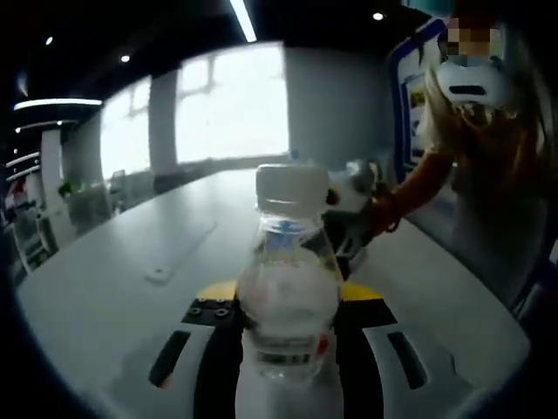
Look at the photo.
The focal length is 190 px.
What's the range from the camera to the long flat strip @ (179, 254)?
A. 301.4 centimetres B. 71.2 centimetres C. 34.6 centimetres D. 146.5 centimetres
C.
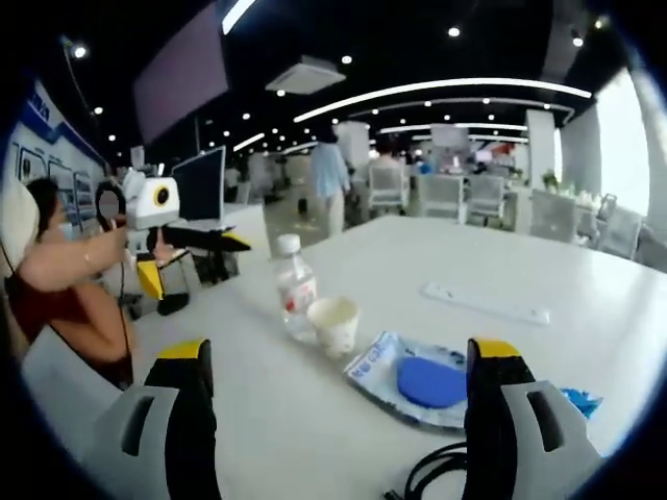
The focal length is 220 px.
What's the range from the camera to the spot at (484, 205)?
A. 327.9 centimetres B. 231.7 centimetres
B.
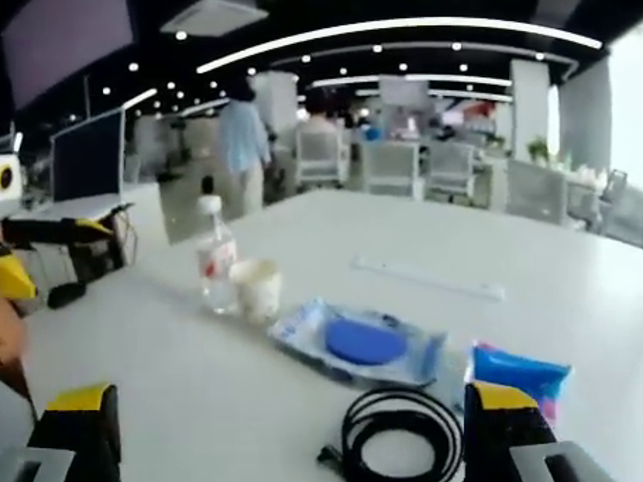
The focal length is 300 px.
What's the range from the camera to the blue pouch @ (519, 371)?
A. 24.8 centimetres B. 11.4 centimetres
A.
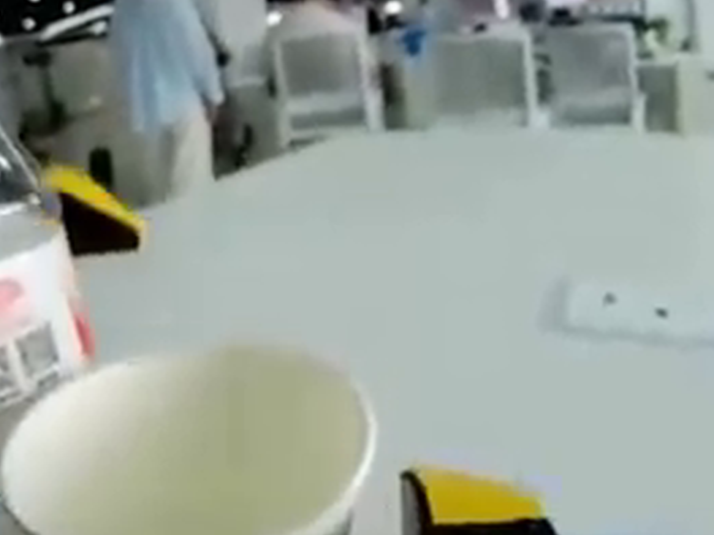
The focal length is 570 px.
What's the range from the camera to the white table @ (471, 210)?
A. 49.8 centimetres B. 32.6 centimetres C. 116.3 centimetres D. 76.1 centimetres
A.
